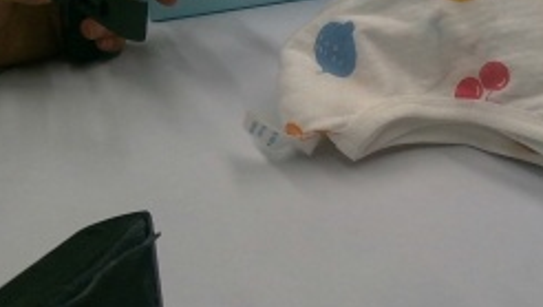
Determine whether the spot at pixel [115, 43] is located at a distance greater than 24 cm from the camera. Yes.
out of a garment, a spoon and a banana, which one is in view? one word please garment
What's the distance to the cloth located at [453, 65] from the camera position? 22.8 cm.
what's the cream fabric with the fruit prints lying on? on a white surface
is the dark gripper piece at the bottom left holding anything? no, nothing that can be seen
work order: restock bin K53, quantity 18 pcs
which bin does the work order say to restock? the work order says to restock bin K53.
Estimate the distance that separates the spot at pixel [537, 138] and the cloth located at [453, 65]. 5.4 cm.
